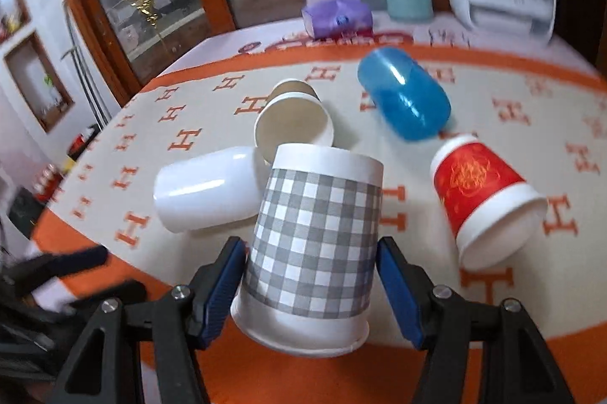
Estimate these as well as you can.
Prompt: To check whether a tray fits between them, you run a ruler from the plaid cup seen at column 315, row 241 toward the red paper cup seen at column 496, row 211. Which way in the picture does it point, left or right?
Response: Right.

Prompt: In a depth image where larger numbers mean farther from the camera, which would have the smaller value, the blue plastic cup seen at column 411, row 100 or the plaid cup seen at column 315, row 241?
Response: The plaid cup.

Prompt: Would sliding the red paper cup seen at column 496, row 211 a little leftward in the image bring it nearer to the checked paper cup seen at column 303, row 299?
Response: Yes.

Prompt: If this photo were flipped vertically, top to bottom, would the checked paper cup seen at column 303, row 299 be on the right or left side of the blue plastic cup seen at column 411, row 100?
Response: Left.

